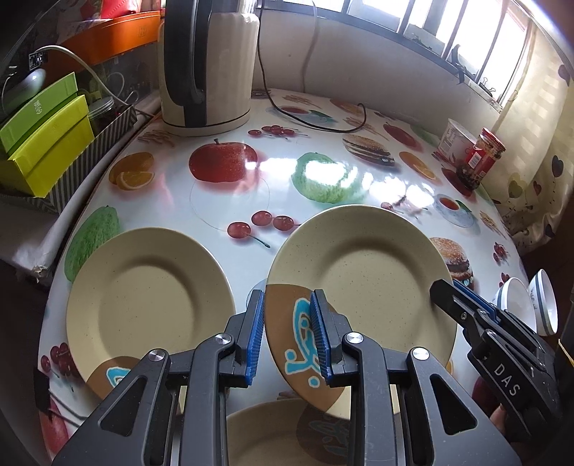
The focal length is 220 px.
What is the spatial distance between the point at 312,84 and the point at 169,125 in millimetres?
345

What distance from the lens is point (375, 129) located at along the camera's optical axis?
0.375 m

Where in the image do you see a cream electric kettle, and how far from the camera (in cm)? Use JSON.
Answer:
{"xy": [212, 65], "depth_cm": 18.9}

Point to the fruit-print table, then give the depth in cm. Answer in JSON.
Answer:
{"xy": [273, 172], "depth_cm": 24.3}

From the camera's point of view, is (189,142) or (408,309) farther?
(189,142)

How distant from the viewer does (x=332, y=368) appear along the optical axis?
0.067 meters

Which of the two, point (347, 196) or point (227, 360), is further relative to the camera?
point (347, 196)

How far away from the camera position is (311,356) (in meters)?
0.106

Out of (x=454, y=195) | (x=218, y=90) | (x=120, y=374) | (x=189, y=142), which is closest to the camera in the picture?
(x=120, y=374)

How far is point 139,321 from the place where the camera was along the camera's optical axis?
0.425 ft

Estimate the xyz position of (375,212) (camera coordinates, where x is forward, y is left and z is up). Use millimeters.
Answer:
(153, -67, 21)

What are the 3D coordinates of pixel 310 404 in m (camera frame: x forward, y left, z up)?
(0.088, -0.013, -0.082)

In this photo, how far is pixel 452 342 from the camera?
4.50 inches

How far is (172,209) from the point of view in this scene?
0.637ft

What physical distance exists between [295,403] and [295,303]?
71 millimetres

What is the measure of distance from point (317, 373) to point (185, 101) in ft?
0.874

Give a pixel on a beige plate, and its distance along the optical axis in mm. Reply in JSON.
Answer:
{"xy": [362, 287], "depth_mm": 139}

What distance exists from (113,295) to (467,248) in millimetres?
417

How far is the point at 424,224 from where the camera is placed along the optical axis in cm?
24.4

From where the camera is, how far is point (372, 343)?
72 millimetres
